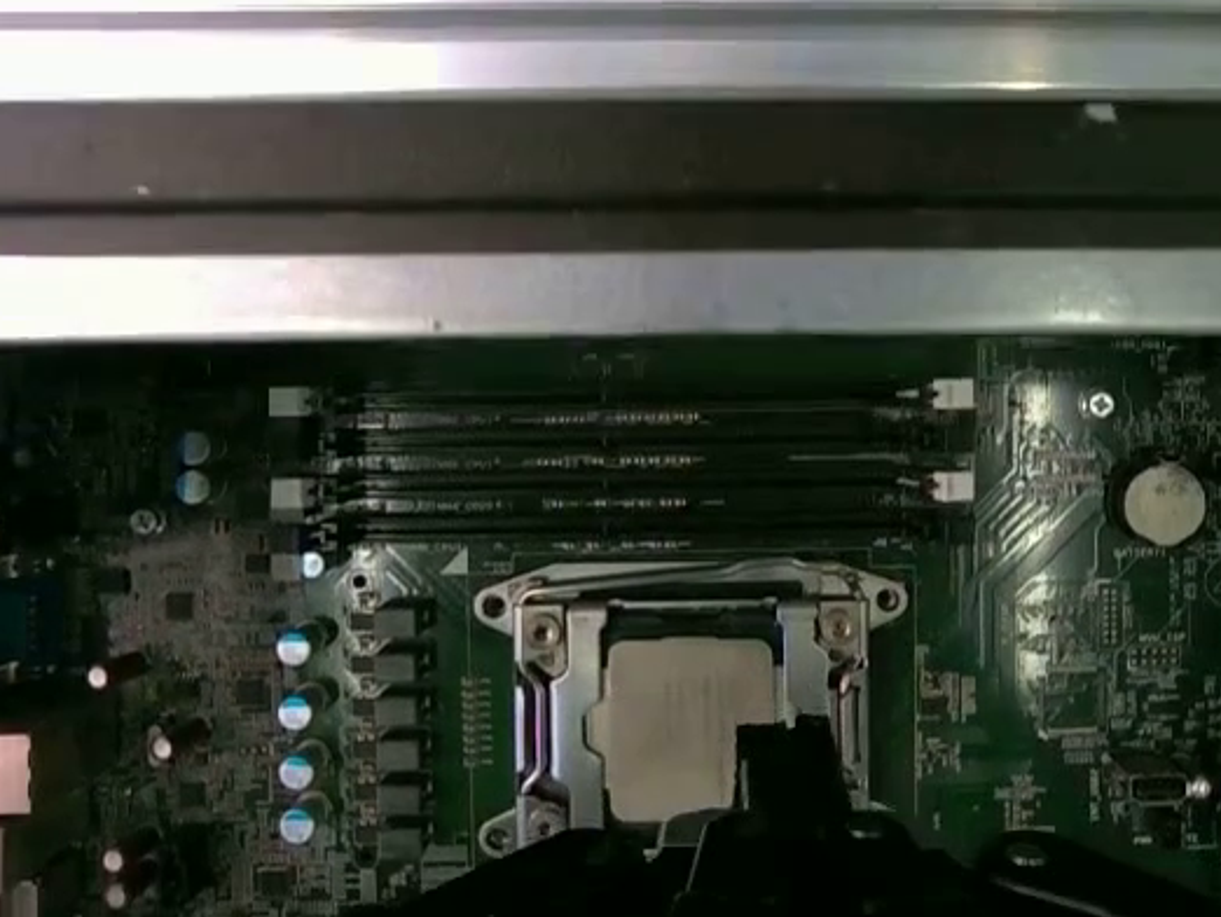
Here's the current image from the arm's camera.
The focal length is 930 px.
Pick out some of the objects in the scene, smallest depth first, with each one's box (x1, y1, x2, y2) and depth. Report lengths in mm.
- blue-topped capacitor: [173, 468, 213, 508], 211 mm
- blue-topped capacitor: [178, 430, 215, 468], 211 mm
- blue-topped capacitor: [278, 739, 330, 793], 211 mm
- blue-topped capacitor: [276, 618, 339, 669], 211 mm
- blue-topped capacitor: [278, 793, 330, 847], 211 mm
- blue-topped capacitor: [278, 681, 337, 732], 212 mm
- metal CPU socket bracket: [472, 559, 908, 854], 214 mm
- silver metal frame: [472, 559, 908, 856], 216 mm

